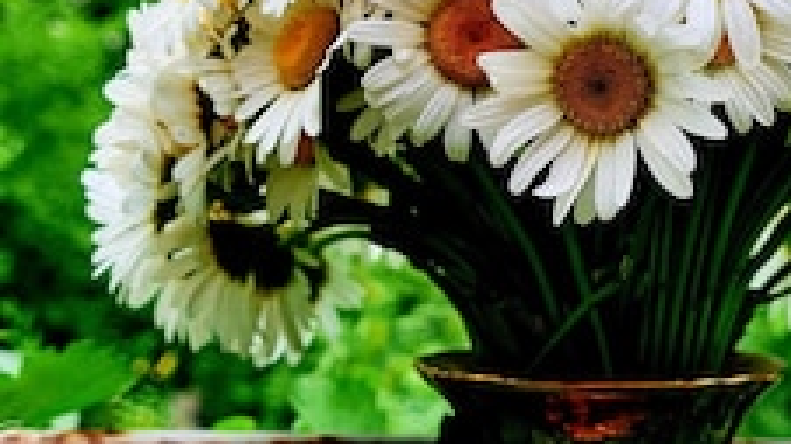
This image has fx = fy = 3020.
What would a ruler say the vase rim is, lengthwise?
9.2 cm
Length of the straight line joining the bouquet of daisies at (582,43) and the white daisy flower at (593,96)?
1.4 cm
